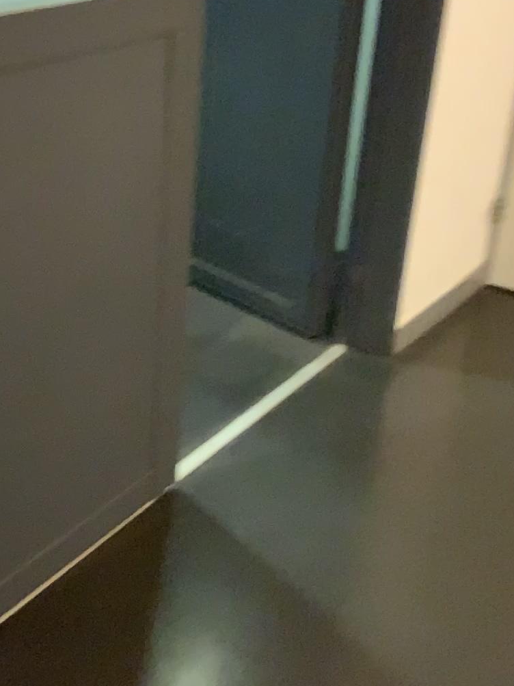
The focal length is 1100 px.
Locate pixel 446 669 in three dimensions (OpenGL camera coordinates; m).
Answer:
(0.32, -0.56, -1.90)

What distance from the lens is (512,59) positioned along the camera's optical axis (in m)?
3.01

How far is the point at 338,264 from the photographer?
298 cm

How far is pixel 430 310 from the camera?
3.11 m

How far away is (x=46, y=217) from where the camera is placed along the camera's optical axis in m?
1.69

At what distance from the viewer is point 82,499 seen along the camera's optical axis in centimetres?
202

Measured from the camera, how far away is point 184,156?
1980 millimetres

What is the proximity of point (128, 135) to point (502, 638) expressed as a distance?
3.61ft

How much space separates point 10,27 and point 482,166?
1891 mm

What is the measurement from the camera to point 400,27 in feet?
8.76

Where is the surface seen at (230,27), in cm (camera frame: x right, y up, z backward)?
(-7, 84, -292)

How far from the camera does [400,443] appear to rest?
255 centimetres

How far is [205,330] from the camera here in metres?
2.96

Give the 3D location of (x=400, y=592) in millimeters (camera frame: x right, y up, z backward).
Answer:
(266, -466, -2077)

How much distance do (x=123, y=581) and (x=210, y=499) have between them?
0.32 metres
